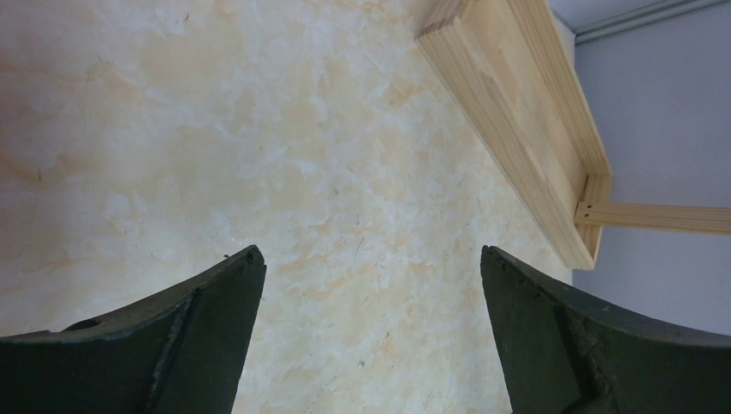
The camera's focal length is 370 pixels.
The camera is separated from point (291, 238) by 0.32 m.
Comparing how far point (515, 291) and point (289, 307) are from the camera, the farther is point (289, 307).
Between point (646, 53) and point (221, 186), the greater distance from the camera belongs to point (646, 53).
Point (553, 249) has a depth from the camera of 0.70 m.
Relative to the camera, point (657, 35) sits at a depth of 0.75 m.
